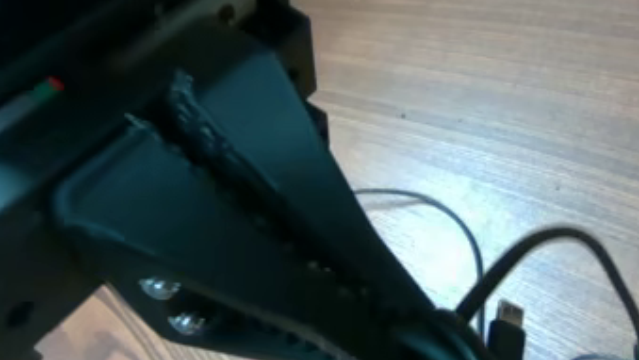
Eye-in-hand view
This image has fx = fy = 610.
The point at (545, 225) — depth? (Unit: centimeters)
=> 47.8
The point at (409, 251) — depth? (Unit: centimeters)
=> 54.7
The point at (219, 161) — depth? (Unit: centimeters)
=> 11.9
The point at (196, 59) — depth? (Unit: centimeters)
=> 12.2
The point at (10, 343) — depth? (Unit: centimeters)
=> 13.9
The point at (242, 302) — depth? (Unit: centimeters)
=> 10.7
